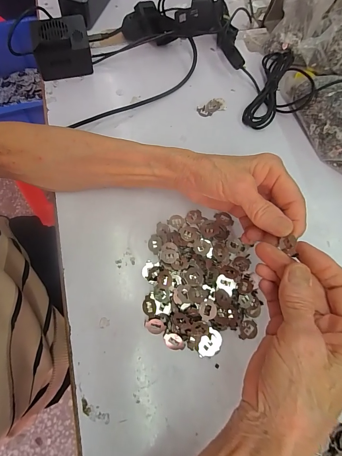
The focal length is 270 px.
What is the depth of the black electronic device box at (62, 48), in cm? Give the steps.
Endpoints: (57, 18), (65, 78)
Actual size ≈ 8.7 cm
Apparent size = √((65 - 57)² + (78 - 18)²) = 61 px
Depth = focal length · actual size / apparent size = 270 · 8.7 / 61 = 38.5 cm
